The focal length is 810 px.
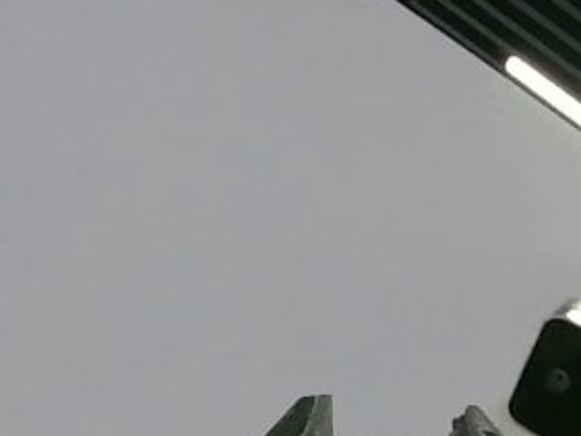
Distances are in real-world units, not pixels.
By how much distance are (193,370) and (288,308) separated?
0.117 meters

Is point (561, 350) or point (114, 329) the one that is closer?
point (561, 350)

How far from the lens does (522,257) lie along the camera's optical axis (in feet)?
2.830

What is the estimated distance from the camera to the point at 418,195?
2.892 feet

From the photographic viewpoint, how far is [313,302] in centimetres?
85.6

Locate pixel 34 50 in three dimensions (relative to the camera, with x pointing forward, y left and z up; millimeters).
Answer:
(929, 272, 176)

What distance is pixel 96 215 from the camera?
2.900 ft

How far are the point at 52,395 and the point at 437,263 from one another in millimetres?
422

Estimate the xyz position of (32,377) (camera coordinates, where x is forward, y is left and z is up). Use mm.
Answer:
(845, 263, -164)

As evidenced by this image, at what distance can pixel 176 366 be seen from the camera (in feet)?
2.768

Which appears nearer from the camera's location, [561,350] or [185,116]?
[561,350]

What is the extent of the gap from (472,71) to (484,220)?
0.559 feet

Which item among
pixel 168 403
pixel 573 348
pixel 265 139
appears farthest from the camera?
pixel 265 139

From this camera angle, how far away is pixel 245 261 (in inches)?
34.20

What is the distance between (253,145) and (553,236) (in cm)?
34.1

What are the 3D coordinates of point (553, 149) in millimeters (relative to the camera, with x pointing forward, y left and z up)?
(891, -293, 76)

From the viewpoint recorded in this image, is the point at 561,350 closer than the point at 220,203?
Yes

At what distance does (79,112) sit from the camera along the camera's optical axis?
91.2 centimetres

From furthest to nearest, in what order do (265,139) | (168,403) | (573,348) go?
1. (265,139)
2. (168,403)
3. (573,348)

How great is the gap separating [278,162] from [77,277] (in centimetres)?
24.3

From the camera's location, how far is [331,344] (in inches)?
33.28

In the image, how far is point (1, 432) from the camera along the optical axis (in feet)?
2.730

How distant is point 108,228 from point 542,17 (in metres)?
2.084
